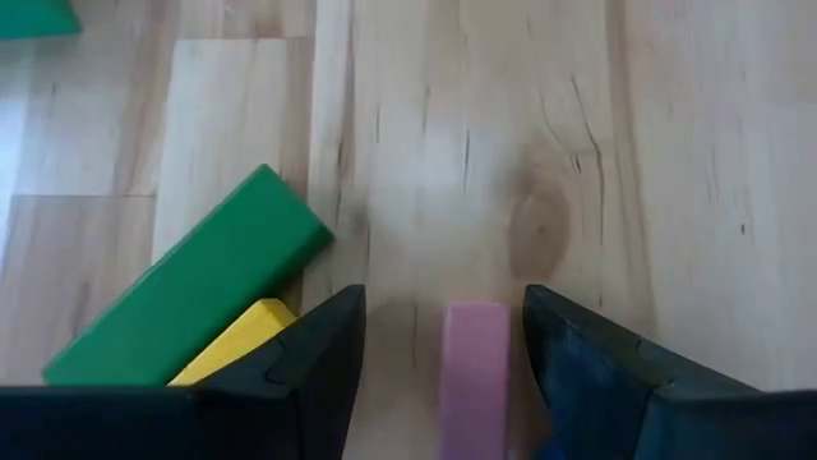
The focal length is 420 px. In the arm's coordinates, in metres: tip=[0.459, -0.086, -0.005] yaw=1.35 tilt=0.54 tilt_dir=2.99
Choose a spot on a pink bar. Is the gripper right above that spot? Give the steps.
Pink bar: pixel (476, 369)
Where the gripper would land: (449, 306)
Gap right in the picture ≈ 0.007 m
Gap up in the picture ≈ -0.017 m
Picture right, in the arm's axes = (cos(yaw), sin(yaw)) = (cos(1.35), sin(1.35)) = (0.219, 0.976)
Picture up, in the arm's axes = (-sin(yaw), cos(yaw)) = (-0.976, 0.219)
Move = gap right × picture right + gap up × picture up = 0.007 × (0.219, 0.976) + (-0.017) × (-0.976, 0.219) = (0.018, 0.003) m
Goal = tip + move = (0.459, -0.086) + (0.018, 0.003) = (0.477, -0.083) m
Distance to move = √(0.018² + 0.003²) = 0.018 m
Lined up (within 0.02 m)? 0.018 < 0.02, so yes
